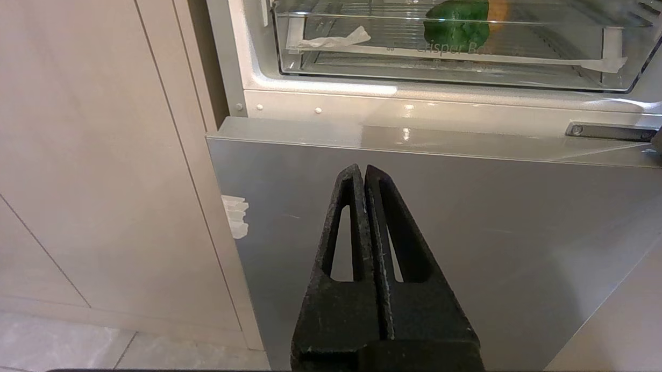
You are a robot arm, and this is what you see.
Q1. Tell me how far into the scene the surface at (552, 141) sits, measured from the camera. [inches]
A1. 17.9 in.

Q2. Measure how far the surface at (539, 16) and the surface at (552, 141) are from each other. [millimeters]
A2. 164 mm.

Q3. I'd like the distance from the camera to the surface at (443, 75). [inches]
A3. 18.5 in.

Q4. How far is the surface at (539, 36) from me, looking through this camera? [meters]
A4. 0.455 m.

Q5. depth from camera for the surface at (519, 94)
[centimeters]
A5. 45.7 cm.

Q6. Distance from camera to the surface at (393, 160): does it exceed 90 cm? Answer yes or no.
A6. No.

